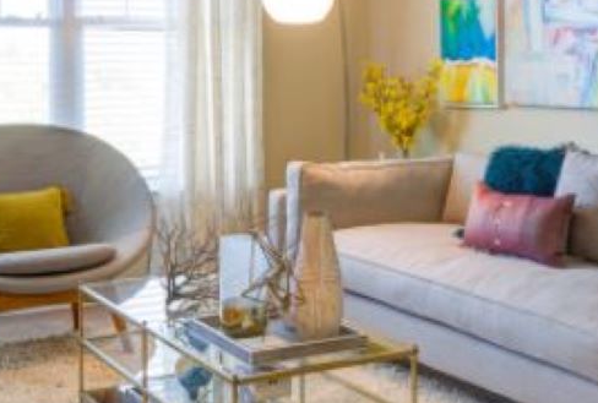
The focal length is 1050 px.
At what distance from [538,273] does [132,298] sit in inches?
51.0

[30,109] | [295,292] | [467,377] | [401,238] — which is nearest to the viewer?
[295,292]

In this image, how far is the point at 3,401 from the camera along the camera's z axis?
3606mm

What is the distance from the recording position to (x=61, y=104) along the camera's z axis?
499 cm

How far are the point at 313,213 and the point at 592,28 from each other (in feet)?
6.69

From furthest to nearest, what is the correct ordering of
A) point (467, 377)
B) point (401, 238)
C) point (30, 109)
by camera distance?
point (30, 109) > point (401, 238) > point (467, 377)

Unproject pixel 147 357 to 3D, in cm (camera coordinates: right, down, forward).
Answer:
(-43, 45, 308)

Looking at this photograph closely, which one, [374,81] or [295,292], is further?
[374,81]

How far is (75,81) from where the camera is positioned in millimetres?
4992

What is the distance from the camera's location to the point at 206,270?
3.59 m

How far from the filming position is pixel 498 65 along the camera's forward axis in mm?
4771

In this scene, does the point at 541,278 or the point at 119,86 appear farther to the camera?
the point at 119,86

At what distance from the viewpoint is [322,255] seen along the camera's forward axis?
276cm

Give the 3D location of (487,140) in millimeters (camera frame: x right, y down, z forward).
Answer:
(886, -288, 4897)

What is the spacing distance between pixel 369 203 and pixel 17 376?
1512 mm

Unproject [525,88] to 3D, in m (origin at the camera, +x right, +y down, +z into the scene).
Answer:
(1.01, -0.50, 4.63)

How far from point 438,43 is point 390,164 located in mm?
995

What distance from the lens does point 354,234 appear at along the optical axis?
13.5 feet

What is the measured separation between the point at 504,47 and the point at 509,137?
42 cm

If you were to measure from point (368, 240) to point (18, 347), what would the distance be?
1480mm

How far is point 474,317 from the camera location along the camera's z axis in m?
3.26

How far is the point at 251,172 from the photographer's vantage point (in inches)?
208

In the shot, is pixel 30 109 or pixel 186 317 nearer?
pixel 186 317
